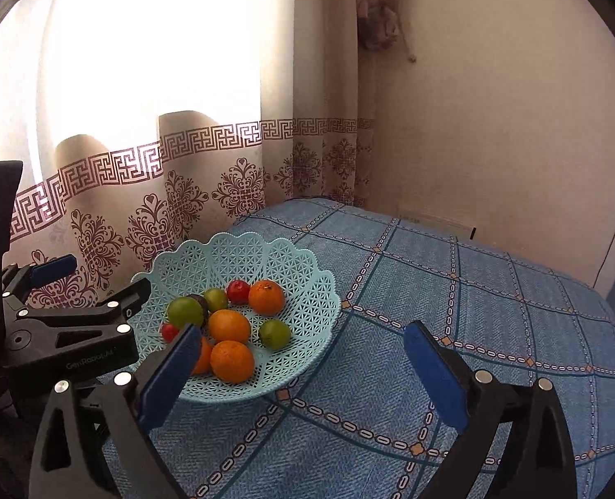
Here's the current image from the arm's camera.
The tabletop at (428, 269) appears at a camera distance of 35.6 centimeters.
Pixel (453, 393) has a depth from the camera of 6.6 centimeters.
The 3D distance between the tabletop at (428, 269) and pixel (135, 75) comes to 51.3 centimeters.
